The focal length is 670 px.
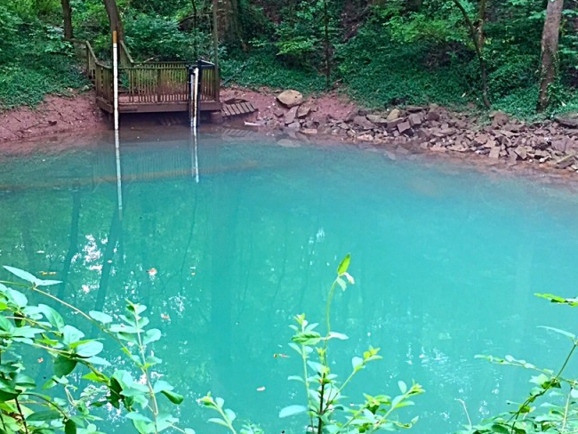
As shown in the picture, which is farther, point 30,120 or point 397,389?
point 30,120

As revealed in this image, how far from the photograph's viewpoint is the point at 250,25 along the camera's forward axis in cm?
1762

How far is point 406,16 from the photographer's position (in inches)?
624

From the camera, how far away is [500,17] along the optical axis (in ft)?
48.4

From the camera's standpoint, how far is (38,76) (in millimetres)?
14739

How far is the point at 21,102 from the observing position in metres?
14.0

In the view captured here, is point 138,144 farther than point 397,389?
Yes

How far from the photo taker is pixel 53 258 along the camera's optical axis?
8.02 meters

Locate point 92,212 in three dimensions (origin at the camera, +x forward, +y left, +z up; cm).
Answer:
(980, 290, 7)

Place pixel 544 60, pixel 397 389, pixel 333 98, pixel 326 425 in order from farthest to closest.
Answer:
1. pixel 333 98
2. pixel 544 60
3. pixel 397 389
4. pixel 326 425

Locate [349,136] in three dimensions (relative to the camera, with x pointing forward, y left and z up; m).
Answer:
(14.59, -1.31, 1.74)

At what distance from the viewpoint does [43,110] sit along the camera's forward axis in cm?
1424

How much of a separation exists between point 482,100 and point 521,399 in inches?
384

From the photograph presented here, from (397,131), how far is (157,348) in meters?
9.54

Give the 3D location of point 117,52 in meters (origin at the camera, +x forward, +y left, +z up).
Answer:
(15.07, 3.88, 3.73)

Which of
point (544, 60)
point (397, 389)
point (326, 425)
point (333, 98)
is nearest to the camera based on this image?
point (326, 425)

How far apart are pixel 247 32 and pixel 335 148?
549cm

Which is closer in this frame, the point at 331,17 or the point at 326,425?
the point at 326,425

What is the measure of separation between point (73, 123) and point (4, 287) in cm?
1388

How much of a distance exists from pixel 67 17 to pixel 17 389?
16.2m

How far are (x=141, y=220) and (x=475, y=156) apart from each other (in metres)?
6.73

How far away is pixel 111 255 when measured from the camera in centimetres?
834

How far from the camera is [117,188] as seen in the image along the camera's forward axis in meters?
10.9
